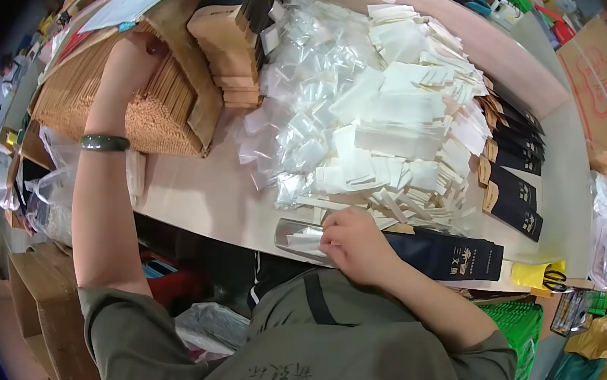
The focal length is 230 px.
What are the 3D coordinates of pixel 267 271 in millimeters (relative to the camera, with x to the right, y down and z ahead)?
(-78, 169, 464)

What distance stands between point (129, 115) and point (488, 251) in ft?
2.337

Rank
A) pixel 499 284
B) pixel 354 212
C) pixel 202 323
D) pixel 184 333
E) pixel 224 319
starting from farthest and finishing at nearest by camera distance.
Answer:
pixel 224 319 > pixel 202 323 > pixel 184 333 > pixel 499 284 > pixel 354 212

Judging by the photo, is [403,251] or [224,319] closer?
[403,251]

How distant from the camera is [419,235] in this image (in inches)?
14.54

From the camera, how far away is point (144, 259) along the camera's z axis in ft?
2.719

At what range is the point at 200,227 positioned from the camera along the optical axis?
434 mm

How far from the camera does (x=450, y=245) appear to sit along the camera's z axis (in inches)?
13.61

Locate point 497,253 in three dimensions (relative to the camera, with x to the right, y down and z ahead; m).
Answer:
(0.411, 0.130, 0.357)

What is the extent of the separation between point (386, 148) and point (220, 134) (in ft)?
1.102

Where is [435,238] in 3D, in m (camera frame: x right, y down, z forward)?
(0.234, 0.083, 0.361)

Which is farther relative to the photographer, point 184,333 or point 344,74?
point 184,333

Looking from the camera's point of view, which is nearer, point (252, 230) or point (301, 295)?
point (301, 295)

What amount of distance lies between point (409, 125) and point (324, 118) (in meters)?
0.153

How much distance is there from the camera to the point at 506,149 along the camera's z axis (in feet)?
1.465

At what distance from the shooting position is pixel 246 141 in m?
0.447

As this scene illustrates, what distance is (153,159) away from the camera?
0.461 m

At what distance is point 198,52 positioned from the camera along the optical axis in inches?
11.66

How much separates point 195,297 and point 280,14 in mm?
1068

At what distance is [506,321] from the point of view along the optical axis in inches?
18.49

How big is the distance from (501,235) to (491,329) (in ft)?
0.991

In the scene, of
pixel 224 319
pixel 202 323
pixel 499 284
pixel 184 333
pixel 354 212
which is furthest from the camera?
pixel 224 319

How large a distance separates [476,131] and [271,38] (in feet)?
1.493
